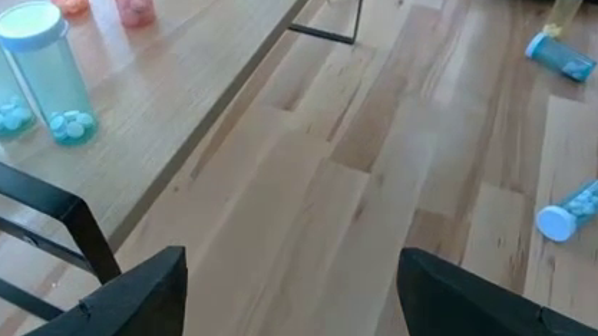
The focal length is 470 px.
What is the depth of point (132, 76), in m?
0.26
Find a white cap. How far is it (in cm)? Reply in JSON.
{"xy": [29, 26], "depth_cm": 19.2}
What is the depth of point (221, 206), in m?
0.38
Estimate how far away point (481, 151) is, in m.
0.41
